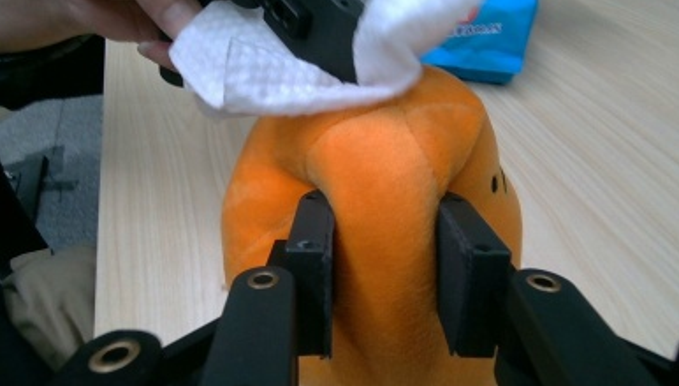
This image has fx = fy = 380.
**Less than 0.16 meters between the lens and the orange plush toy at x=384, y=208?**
yep

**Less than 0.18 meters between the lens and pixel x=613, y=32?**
nope

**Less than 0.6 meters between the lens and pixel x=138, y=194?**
yep

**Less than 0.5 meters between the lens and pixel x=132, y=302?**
yep

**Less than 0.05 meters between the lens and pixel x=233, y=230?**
nope

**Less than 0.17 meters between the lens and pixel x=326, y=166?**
yep

